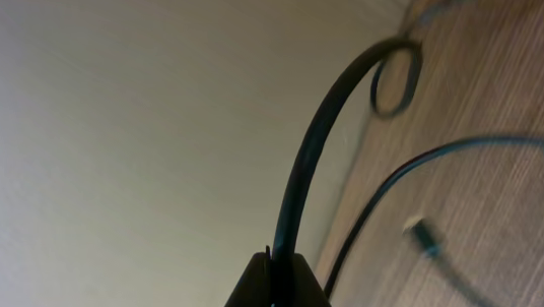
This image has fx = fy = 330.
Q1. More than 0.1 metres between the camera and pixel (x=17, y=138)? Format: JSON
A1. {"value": true}

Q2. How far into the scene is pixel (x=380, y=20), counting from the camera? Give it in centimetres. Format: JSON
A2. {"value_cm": 39.8}

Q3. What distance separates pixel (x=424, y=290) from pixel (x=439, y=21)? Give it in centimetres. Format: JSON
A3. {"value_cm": 29.5}

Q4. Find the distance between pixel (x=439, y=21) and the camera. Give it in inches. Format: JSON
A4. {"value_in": 14.6}

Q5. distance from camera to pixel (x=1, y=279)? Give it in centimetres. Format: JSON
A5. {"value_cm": 29.4}

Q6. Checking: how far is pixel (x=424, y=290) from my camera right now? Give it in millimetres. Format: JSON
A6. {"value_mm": 326}

